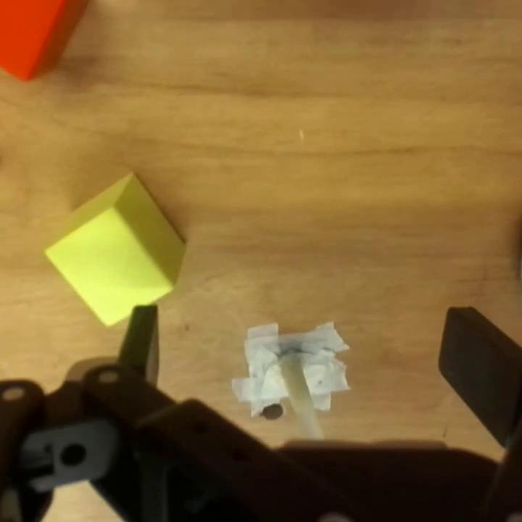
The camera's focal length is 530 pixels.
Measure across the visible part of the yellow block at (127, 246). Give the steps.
Real size ≈ 4.0 cm
Edges: (72, 286), (166, 219)
Size in the image = √((166 - 72)² + (286 - 219)²) = 115 px
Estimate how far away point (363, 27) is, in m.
0.169
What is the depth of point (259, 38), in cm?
16.9
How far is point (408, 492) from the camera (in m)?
0.085
